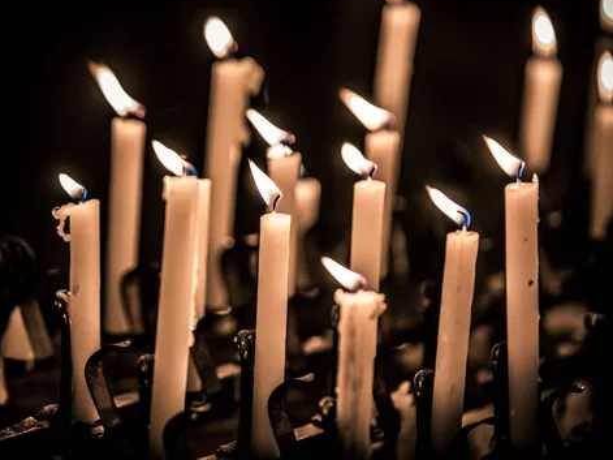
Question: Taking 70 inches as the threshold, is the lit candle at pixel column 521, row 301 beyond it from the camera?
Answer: No

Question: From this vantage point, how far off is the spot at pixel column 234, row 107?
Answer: 42.7 inches

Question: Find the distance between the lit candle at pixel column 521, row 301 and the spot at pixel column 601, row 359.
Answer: 3.9 inches

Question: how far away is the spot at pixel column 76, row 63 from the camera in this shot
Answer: 49.0 inches

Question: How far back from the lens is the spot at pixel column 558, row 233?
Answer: 43.1 inches

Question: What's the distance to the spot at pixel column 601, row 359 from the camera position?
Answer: 37.6 inches

